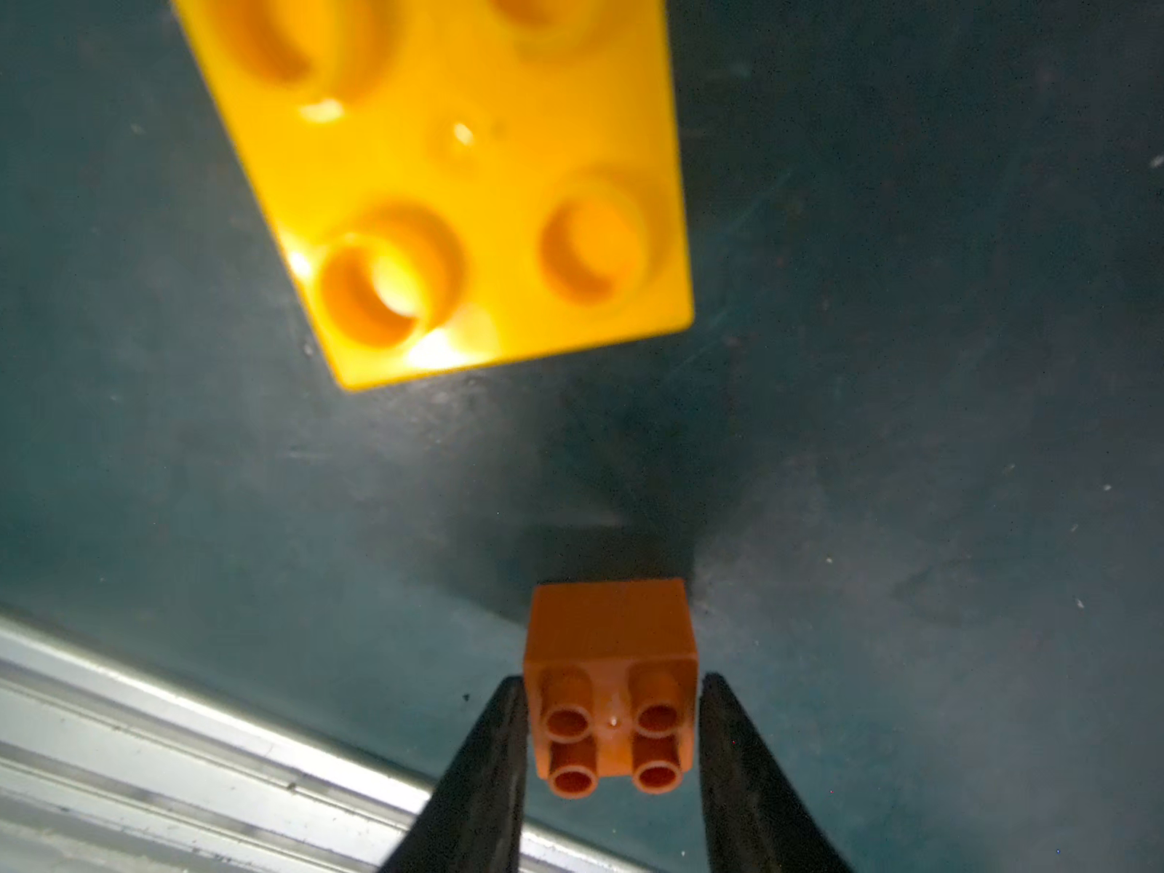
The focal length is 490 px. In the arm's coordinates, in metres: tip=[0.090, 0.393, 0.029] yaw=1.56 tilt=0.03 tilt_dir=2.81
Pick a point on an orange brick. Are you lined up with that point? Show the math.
Orange brick: at (609, 626)
Going straight down, the gripper lands at: (600, 709)
Gap right in the image ≈ 0.002 m
Gap up in the image ≈ 0.015 m
Image right, in the arm's axes = (cos(yaw), sin(yaw)) = (cos(1.56), sin(1.56)) = (0.011, 1.000)
Image up, in the arm's axes = (-sin(yaw), cos(yaw)) = (-1.000, 0.011)
Move = gap right × image right + gap up × image up = 0.002 × (0.011, 1.000) + 0.015 × (-1.000, 0.011) = (-0.015, 0.002) m
New position = tip + move = (0.090, 0.393) + (-0.015, 0.002) = (0.075, 0.395) m
Length of the move = √((-0.015)² + 0.002²) = 0.015 m
Lined up (within 0.02 m)? 0.015 < 0.02, so yes
